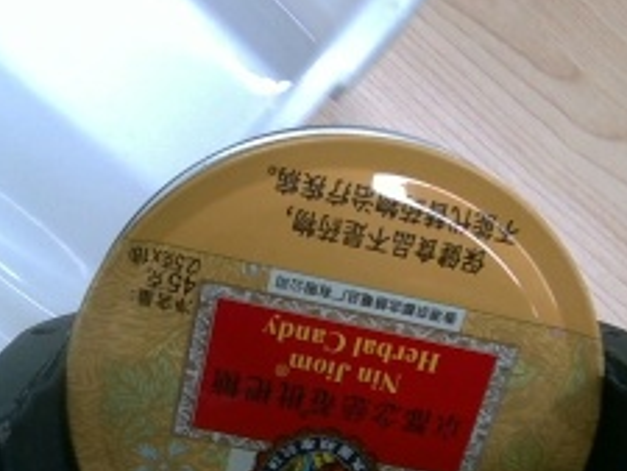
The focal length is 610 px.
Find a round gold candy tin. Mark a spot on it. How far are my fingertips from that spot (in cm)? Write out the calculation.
Where the fingertips would meet: pixel (317, 349), depth ≈ 11.2 cm
Round gold candy tin: pixel (338, 355), depth ≈ 6.7 cm
Forward = object depth - fingertip depth = 6.7 - 11.2 = -4.5 cm
Right of the fingertips ≈ -0.1 cm
Down from the fingertips ≈ -0.2 cm
Distance = √(forward² + right² + down²) = √((-4.5)² + (-0.1)² + (-0.2)²) = 4.5 cm
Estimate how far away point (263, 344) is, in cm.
6.7
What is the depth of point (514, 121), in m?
0.232
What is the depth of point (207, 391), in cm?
6.8
